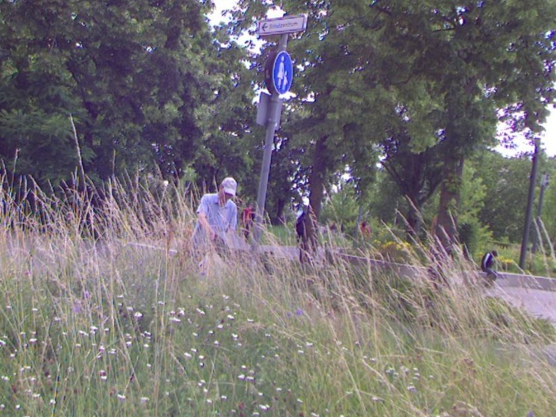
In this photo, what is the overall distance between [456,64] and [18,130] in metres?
11.0

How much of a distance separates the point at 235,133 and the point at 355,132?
27.2 m

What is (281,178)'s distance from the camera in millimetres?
47838

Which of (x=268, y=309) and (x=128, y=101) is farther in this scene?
(x=128, y=101)

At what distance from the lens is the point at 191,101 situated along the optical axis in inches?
746

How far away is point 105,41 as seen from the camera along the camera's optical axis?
58.6ft

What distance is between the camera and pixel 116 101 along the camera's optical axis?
18783 mm

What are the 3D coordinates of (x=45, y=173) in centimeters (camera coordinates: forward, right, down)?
(1598, -574, -83)

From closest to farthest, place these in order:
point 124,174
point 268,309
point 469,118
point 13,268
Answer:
point 13,268
point 268,309
point 469,118
point 124,174

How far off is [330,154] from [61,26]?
8.85 metres

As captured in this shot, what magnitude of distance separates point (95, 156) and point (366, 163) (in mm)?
7110

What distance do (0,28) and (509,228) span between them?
6819 cm

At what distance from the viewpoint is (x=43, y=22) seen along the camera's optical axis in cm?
1702

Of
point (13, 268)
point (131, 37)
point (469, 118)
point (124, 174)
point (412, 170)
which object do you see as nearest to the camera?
point (13, 268)

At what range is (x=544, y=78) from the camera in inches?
537

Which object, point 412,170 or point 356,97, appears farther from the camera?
point 412,170

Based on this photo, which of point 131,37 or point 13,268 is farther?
point 131,37

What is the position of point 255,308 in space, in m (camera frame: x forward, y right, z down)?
(5.95, -0.22, 0.84)

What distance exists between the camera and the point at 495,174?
252ft

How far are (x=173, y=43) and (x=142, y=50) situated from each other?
0.99 m

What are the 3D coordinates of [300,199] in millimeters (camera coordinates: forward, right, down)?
(49069, 1446, -657)

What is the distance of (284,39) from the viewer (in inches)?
265

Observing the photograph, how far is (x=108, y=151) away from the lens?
1736cm
